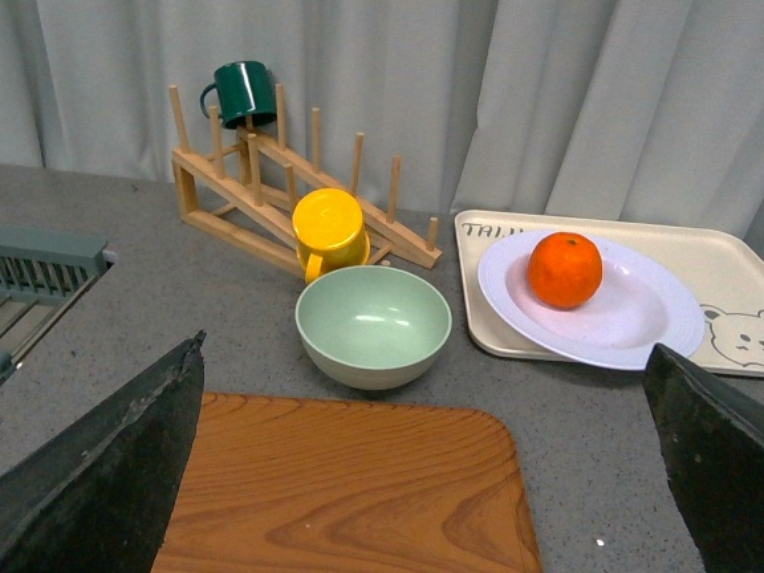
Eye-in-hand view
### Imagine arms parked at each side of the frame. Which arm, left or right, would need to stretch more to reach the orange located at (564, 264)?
left

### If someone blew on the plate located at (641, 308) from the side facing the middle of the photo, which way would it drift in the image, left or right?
right

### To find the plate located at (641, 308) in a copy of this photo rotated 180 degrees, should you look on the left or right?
left

